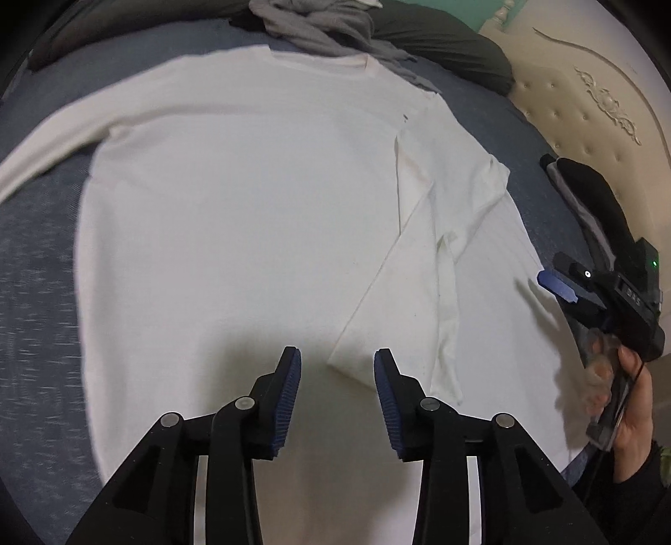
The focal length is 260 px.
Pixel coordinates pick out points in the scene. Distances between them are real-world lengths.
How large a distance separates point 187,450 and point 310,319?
0.316ft

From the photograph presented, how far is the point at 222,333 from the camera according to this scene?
0.12m

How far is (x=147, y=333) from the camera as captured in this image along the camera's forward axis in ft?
0.34

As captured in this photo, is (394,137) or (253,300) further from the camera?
(394,137)

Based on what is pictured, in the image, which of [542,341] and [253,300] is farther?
[542,341]

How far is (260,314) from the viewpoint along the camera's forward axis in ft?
0.44

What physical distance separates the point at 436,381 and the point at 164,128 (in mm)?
284

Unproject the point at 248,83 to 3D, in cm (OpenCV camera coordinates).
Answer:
(-9.9, -22.1, 20.8)

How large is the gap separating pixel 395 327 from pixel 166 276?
0.462ft

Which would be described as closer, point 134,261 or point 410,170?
point 134,261

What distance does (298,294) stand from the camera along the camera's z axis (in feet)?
0.48

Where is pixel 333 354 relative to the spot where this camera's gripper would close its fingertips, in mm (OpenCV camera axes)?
(-2, 5, 9)

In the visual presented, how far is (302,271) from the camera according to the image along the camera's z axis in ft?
0.50

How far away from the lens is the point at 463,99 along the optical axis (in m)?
0.50

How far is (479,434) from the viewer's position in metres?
0.06

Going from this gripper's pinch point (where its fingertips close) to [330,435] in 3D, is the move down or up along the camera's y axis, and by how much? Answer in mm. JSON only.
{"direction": "down", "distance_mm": 48}

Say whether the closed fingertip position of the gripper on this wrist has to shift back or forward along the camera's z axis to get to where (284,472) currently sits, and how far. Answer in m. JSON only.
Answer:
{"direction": "back", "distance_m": 0.026}

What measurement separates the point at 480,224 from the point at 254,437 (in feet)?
0.92

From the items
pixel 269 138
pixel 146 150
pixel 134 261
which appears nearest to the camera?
pixel 134 261

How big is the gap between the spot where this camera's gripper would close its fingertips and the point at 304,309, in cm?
3.0

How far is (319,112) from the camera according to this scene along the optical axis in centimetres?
22.3

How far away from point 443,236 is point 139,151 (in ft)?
0.86

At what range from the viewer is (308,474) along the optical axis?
10.8cm

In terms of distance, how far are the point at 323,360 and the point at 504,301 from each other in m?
0.19

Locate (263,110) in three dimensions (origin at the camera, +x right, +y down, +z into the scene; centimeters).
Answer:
(-6.9, -16.0, 19.3)

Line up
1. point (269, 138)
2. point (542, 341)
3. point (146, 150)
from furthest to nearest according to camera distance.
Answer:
point (542, 341), point (269, 138), point (146, 150)

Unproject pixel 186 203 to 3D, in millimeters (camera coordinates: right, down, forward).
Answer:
(-96, -50, 137)
